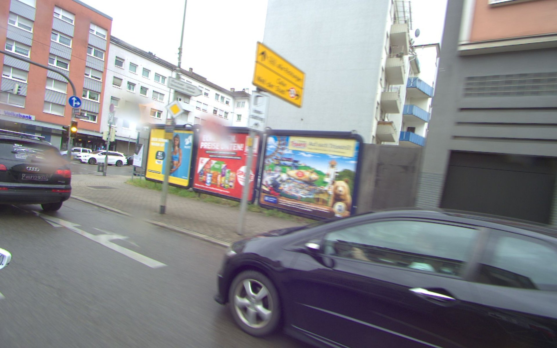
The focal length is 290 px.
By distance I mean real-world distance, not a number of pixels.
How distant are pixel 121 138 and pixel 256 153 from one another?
37.7 m

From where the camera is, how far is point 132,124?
4403cm

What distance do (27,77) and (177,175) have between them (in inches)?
1279

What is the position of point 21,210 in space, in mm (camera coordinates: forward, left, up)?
(6966, 6293, -679)

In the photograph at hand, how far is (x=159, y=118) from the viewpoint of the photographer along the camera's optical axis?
4806cm

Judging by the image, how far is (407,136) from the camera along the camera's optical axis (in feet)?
101

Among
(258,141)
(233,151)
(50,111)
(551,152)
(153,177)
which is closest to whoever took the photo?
(551,152)

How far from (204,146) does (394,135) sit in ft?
64.0

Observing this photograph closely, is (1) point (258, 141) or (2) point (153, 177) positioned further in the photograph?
(2) point (153, 177)

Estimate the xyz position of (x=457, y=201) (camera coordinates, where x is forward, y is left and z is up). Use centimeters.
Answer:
(767, -476, -51)

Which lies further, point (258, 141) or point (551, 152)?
point (258, 141)

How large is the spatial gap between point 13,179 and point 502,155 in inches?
432

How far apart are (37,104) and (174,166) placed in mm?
31771

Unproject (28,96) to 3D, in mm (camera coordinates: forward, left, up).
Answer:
(32982, 28975, 9515)

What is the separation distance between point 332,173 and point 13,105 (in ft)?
131

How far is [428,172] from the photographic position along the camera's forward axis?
25.5 feet

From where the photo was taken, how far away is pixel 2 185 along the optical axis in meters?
5.46

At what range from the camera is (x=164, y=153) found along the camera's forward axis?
14.5 meters

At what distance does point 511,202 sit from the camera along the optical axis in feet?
23.0

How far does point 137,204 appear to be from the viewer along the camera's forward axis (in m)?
10.1

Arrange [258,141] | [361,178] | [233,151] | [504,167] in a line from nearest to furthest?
1. [504,167]
2. [361,178]
3. [258,141]
4. [233,151]

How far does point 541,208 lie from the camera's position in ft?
21.9

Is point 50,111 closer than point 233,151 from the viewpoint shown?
No
